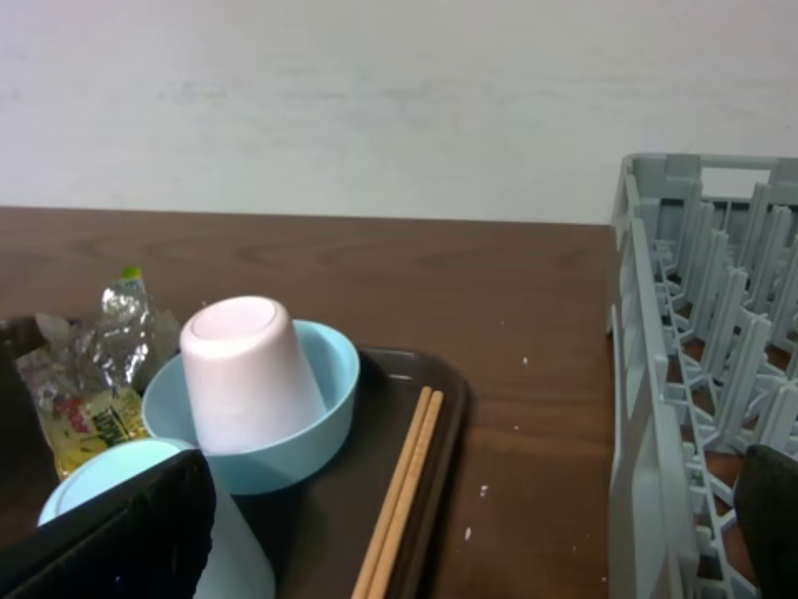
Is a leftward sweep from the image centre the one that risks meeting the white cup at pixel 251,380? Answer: yes
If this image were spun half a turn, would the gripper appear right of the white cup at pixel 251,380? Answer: no
